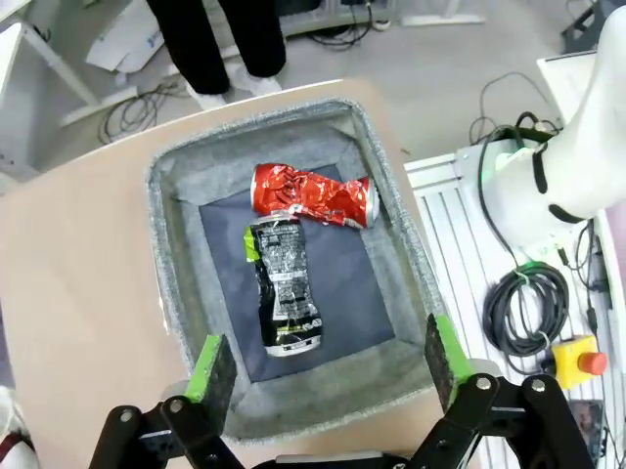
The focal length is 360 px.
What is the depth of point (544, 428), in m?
0.069
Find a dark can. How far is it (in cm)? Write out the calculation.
Position in the image: (282, 285)
Endpoints: (269, 215), (296, 354)
Size in the image = √((296 - 269)² + (354 - 215)²) = 142 px
Actual size ≈ 13.4 cm
Distance = focal length · actual size / size in the image = 360 · 13.4 / 142 = 34.0 cm
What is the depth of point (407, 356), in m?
0.344
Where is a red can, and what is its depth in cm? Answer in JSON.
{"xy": [313, 193], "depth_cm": 35.3}
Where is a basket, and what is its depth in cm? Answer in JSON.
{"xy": [167, 235], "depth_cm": 31.9}
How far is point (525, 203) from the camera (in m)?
0.419
